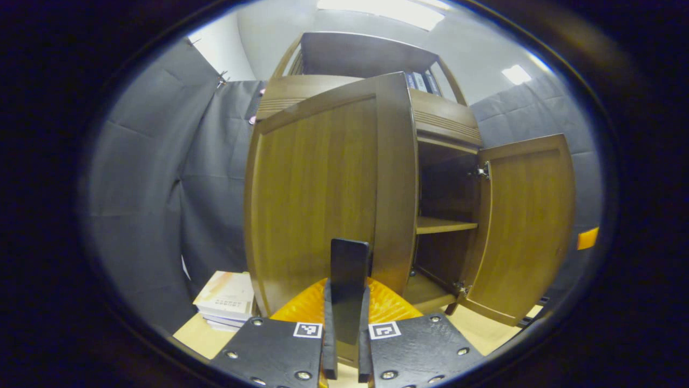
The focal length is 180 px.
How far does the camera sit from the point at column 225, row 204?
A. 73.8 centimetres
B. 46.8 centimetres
A
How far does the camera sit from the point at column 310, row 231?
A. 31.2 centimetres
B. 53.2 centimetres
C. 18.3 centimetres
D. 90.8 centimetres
C
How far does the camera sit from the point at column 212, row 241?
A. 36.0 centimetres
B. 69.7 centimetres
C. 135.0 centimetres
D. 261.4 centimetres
B
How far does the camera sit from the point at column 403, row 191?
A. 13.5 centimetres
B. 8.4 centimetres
A
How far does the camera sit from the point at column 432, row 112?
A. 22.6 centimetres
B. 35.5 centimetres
B
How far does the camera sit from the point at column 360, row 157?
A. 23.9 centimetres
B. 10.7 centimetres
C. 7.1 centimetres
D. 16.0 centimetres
D
